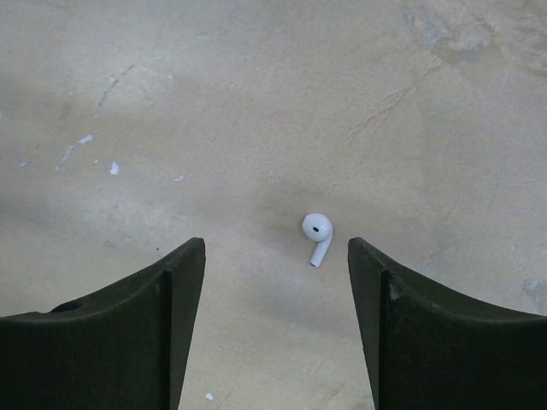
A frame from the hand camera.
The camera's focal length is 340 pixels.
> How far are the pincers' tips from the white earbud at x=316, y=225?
45mm, roughly.
